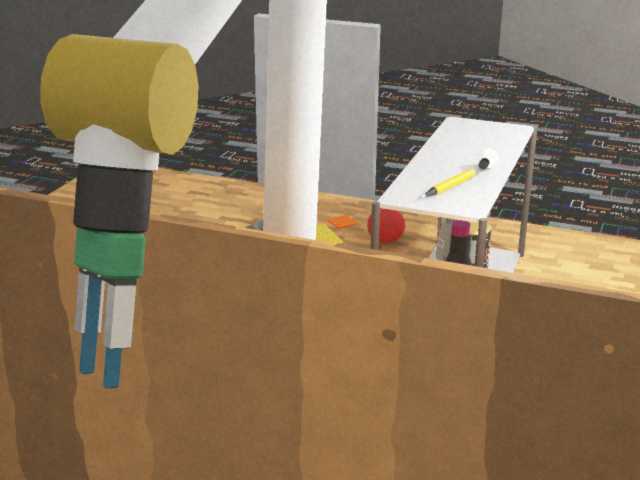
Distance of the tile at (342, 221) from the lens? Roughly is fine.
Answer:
About 2.1 m.
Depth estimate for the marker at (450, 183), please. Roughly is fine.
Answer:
About 1.6 m.
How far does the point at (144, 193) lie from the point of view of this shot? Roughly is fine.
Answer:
About 0.9 m.
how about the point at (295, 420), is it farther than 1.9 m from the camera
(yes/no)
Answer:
No.
